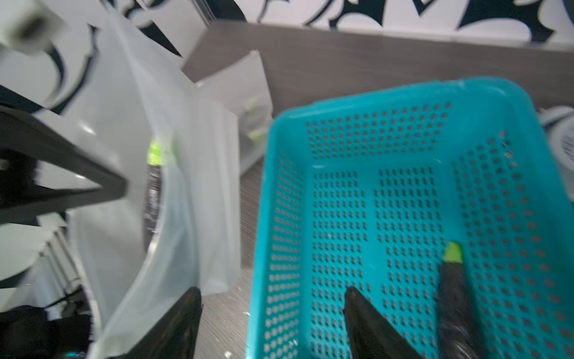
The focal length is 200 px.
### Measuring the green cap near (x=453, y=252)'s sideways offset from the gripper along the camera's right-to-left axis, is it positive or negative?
negative

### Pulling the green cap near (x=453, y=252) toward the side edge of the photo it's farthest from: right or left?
left

